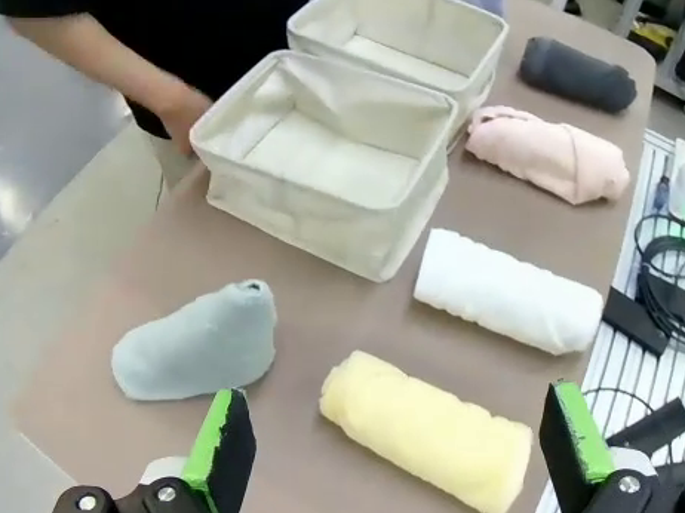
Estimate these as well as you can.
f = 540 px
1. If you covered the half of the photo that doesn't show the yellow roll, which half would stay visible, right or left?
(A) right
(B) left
(A)
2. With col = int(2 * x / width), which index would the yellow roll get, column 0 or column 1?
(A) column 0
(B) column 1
(B)
